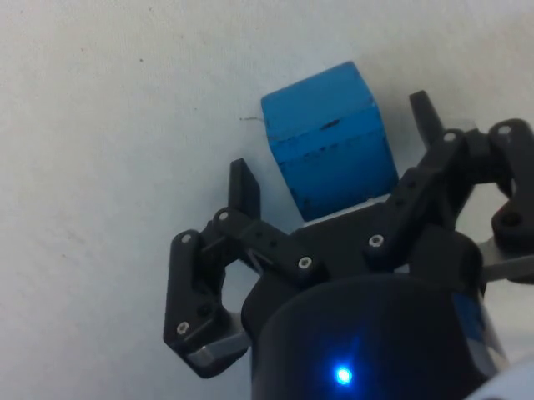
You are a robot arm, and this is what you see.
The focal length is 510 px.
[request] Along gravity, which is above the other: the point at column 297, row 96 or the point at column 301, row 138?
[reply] the point at column 301, row 138
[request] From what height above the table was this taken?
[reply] ~24.4 cm
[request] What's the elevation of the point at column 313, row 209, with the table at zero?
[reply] ~5.0 cm
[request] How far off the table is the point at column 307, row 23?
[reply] ~0.0 cm
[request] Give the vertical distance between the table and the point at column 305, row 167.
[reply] ~5.0 cm
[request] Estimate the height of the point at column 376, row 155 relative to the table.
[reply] ~5.1 cm
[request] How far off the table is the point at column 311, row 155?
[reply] ~5.0 cm
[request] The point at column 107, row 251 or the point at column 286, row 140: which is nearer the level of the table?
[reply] the point at column 107, row 251
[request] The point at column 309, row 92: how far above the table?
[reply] ~1.7 cm
